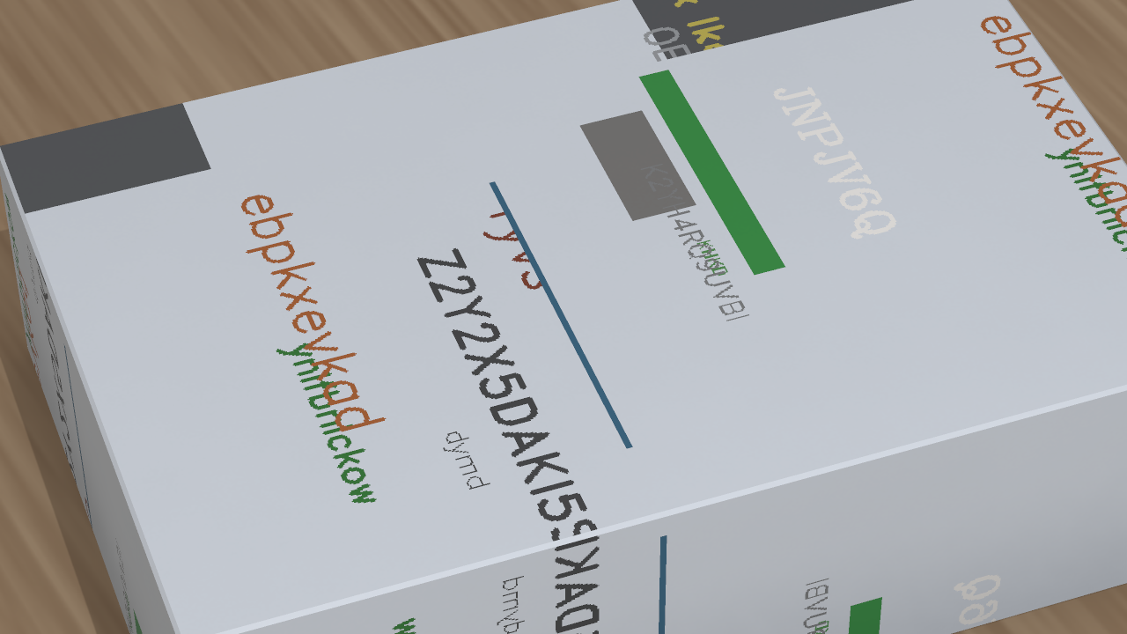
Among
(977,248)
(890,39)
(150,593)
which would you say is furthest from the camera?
(890,39)

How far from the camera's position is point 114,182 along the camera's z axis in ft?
2.40

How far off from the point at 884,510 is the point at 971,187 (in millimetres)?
81

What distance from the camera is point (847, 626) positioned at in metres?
0.71

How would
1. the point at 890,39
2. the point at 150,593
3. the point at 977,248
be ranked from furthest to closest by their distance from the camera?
the point at 890,39
the point at 977,248
the point at 150,593

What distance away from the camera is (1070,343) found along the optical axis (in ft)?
2.28

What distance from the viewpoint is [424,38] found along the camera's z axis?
862 mm

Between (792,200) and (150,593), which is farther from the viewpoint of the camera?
(792,200)

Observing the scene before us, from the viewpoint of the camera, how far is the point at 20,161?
2.417ft

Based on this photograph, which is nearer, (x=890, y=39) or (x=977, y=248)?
(x=977, y=248)

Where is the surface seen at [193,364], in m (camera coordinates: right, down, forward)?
(-0.074, 0.010, 0.693)

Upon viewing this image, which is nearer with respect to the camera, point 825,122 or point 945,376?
point 945,376

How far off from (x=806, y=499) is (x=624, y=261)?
0.229ft

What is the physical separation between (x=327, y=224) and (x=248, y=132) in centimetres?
3.4

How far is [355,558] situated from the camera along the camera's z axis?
65.6cm

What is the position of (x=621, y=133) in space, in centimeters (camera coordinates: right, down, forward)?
(1.2, -3.9, 74.2)

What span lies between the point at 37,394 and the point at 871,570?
0.647ft

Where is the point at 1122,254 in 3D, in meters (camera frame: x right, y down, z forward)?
(0.115, -0.013, 0.714)

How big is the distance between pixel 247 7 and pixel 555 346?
0.683 ft

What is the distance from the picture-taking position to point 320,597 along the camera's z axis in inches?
25.55

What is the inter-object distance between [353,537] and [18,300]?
0.546 feet

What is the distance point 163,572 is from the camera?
0.65 metres

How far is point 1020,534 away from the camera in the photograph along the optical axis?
70.7 cm
